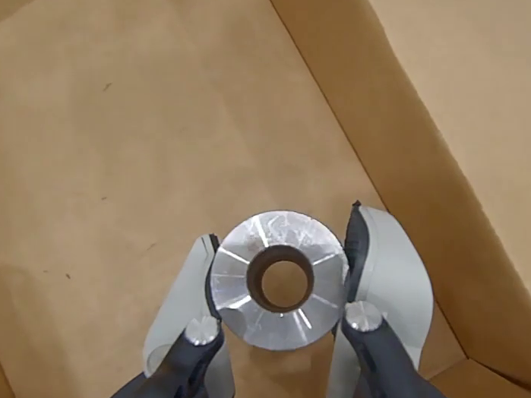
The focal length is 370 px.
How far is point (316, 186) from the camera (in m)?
0.174
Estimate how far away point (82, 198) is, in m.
0.179
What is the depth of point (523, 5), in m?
0.143
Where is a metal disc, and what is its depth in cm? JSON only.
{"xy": [268, 238], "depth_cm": 11.3}
